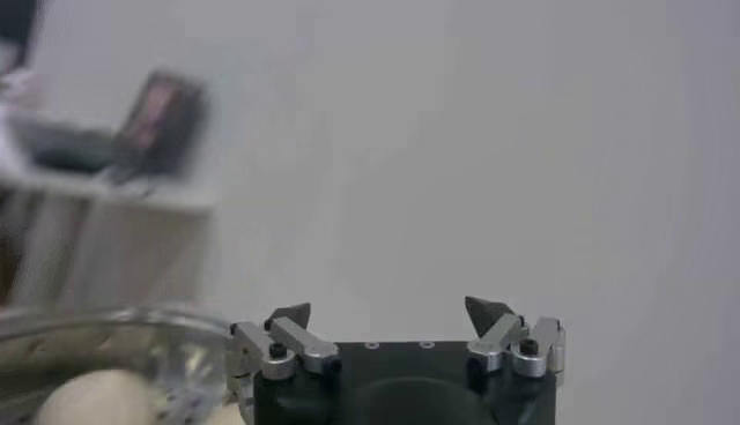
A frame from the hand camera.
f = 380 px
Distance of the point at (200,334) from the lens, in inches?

Its depth is about 15.2 inches.

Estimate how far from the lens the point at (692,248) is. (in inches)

Roughly 14.9 inches.

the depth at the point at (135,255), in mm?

It's about 1050 millimetres away.

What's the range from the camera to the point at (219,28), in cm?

101.7 centimetres or so.

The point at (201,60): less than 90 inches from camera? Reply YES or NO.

YES

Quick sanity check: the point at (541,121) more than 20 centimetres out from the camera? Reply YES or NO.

YES

